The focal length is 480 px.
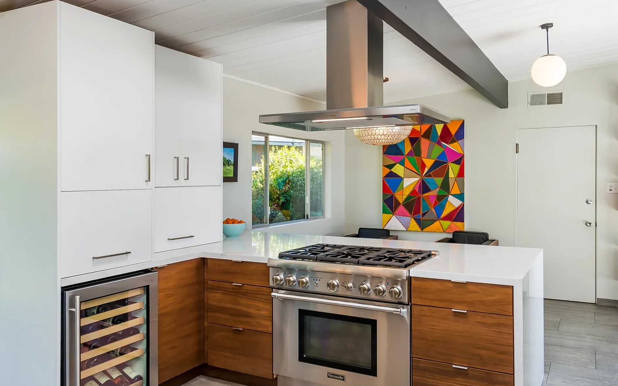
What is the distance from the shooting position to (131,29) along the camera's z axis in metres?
2.73

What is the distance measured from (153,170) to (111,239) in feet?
1.58

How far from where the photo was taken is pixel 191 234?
127 inches

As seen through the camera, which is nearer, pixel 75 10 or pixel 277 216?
pixel 75 10

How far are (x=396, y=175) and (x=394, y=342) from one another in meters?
4.00

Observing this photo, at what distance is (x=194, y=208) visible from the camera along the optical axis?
3253 mm

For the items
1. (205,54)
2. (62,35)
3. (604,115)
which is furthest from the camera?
(604,115)

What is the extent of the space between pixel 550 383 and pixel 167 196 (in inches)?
111

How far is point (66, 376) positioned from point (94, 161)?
43.1 inches

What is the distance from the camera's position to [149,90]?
2.84 meters

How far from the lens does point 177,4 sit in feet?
8.97

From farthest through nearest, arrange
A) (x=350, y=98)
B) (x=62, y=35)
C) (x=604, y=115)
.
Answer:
(x=604, y=115) > (x=350, y=98) > (x=62, y=35)

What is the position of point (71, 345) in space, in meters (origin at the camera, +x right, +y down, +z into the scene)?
(-1.19, 0.77, 2.44)

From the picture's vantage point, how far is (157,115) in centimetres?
300

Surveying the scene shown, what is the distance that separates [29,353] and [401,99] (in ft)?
16.7

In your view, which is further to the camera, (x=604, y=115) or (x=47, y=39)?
(x=604, y=115)

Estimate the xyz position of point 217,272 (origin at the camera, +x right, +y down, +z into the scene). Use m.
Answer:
(-0.61, 0.54, 3.23)

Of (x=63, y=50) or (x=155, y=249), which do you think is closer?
(x=63, y=50)

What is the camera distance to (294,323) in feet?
9.60

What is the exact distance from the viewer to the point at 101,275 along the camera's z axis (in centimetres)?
261

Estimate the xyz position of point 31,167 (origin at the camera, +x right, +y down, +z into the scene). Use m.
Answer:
(-1.39, -0.13, 2.47)

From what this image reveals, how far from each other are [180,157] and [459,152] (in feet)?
12.9

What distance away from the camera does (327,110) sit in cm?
284
